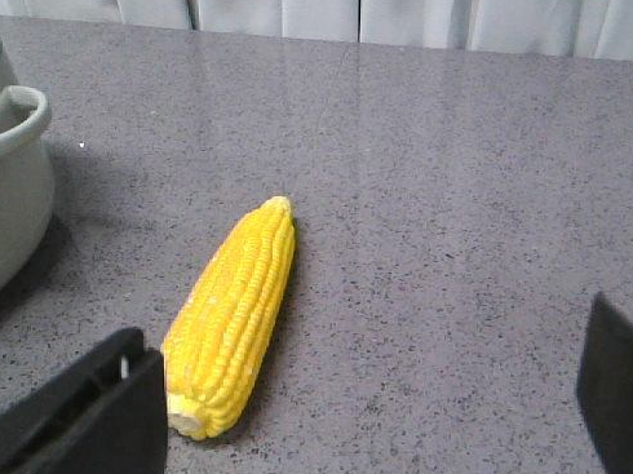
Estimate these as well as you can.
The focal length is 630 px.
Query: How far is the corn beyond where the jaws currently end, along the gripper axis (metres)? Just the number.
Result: 0.176
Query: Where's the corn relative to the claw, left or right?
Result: left
